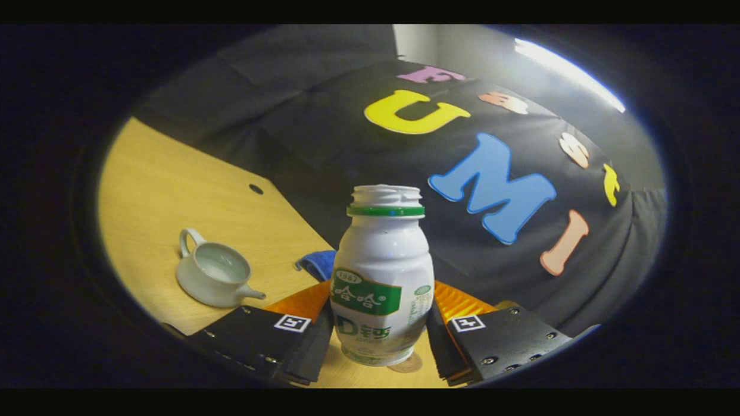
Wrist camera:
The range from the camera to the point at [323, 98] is 0.57 m.
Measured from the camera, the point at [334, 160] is 0.59 m away.
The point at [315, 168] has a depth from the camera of 0.62 m.
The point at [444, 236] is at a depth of 0.48 m.
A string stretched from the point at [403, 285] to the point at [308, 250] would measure 0.38 m.
